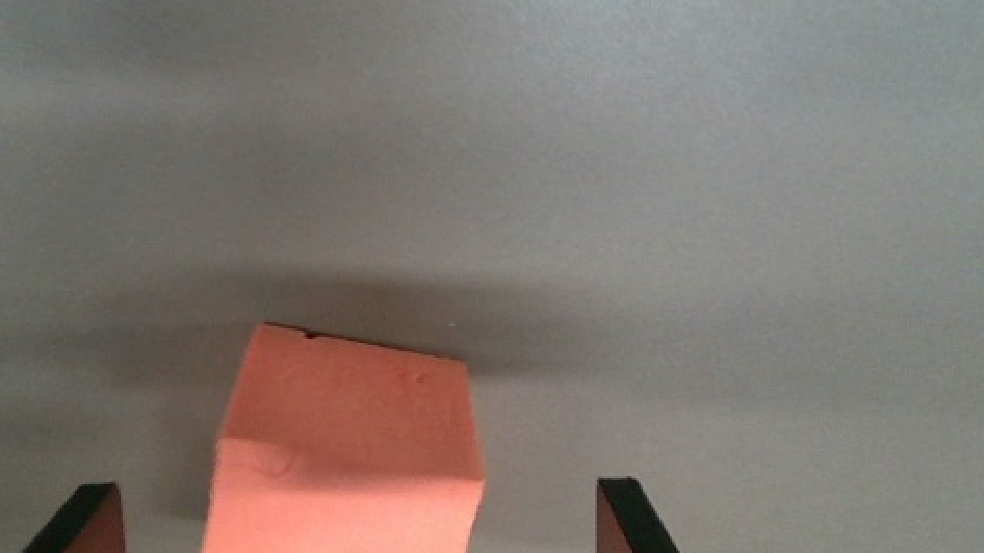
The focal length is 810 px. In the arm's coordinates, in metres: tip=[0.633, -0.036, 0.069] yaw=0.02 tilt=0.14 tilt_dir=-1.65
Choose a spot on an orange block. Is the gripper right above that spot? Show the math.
Orange block: pixel (344, 527)
Where the gripper would land: (375, 370)
Error right in the image: about -0.006 m
Error up in the image: about -0.022 m
Image right, in the arm's axes = (cos(yaw), sin(yaw)) = (cos(0.02), sin(0.02)) = (1.000, 0.020)
Image up, in the arm's axes = (-sin(yaw), cos(yaw)) = (-0.020, 1.000)
Move = error right * image right + error up * image up = -0.006 * (1.000, 0.020) + (-0.022) * (-0.020, 1.000) = (-0.006, -0.022) m
New position = tip + move = (0.633, -0.036) + (-0.006, -0.022) = (0.627, -0.058) m
Distance to move = sqrt((-0.006)^2 + (-0.022)^2) = 0.023 m
Lined up (within 0.02 m)? 0.023 >= 0.02, so no
